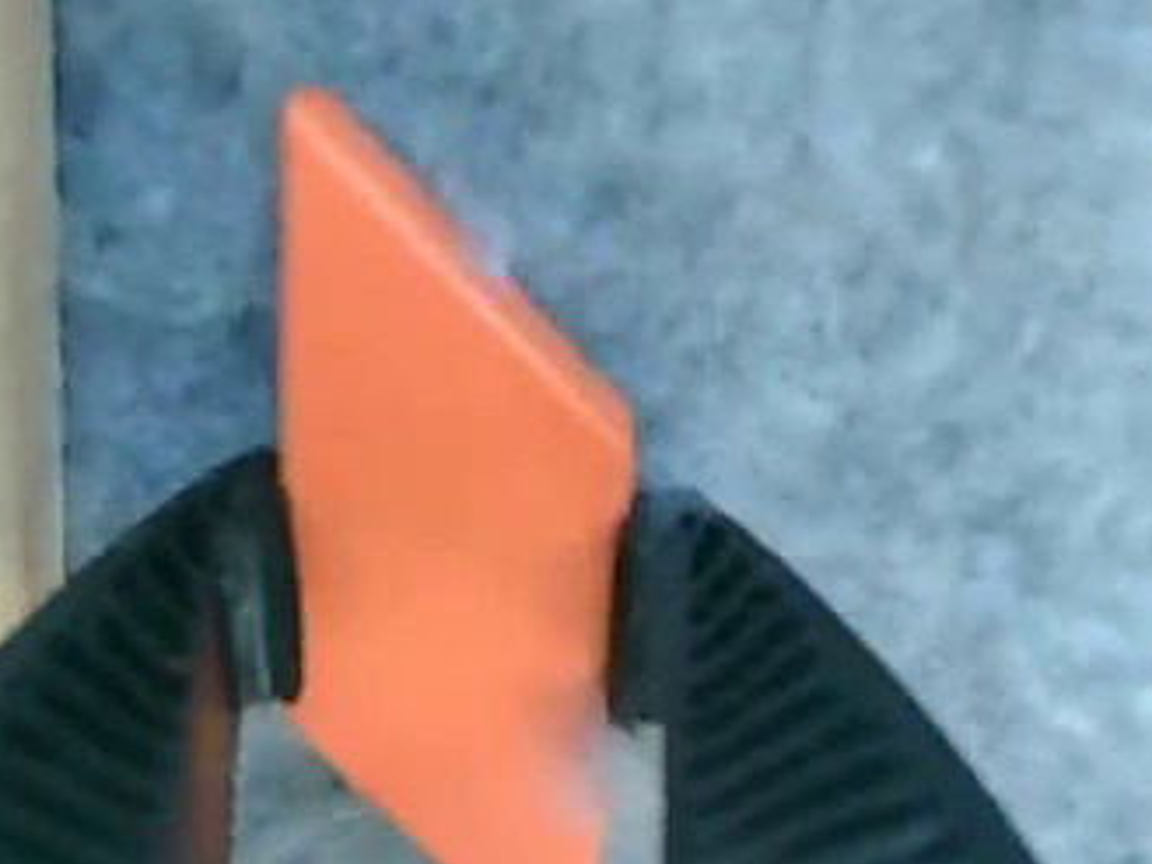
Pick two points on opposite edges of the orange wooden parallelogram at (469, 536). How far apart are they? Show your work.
Real size: about 2.3 cm
Edge pixels: (295, 536), (614, 536)
Apparent size = 614 - 295 = 319 px
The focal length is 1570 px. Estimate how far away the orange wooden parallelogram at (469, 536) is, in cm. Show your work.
Depth = focal length * real size / apparent size = 1570 * 2.3 / 319 = 11.3 cm
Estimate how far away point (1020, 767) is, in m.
0.13
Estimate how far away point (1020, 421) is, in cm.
11.9
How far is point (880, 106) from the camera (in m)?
0.11
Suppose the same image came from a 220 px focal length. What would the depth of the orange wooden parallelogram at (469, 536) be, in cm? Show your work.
Depth = focal length * real size / apparent size = 220 * 2.3 / 319 = 1.6 cm
